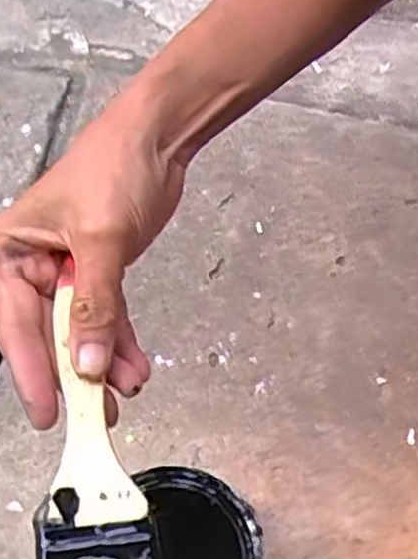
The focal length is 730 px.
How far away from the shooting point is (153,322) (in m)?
0.57

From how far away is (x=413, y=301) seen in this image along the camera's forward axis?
0.56 m

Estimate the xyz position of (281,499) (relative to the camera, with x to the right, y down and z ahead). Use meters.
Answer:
(0.052, 0.159, 0.523)

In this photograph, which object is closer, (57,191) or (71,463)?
(71,463)

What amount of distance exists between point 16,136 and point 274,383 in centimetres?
29.2

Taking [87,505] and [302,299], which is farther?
[302,299]

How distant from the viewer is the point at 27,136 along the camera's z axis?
0.62 metres

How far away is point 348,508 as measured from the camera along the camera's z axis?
51.8 cm

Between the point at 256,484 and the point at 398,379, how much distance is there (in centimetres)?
13.2

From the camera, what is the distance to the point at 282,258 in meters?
0.58

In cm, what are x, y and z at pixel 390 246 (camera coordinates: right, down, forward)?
(14.4, -2.6, 57.6)

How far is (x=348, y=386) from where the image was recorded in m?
0.55

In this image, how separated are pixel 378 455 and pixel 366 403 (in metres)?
0.04

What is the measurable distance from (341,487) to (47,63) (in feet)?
1.44

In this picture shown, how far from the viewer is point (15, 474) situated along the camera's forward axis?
21.19 inches

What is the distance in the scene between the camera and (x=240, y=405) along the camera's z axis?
0.54 metres

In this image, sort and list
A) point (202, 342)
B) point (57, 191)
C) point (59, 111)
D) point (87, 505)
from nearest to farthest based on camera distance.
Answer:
point (87, 505) < point (57, 191) < point (202, 342) < point (59, 111)

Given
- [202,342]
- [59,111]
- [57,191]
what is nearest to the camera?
[57,191]

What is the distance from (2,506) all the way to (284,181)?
0.33 m

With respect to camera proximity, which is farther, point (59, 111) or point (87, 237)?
point (59, 111)

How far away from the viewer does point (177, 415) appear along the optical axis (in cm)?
54.4

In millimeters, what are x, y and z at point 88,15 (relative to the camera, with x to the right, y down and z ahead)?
(-111, -245, 704)

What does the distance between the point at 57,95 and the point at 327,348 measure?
12.20 inches
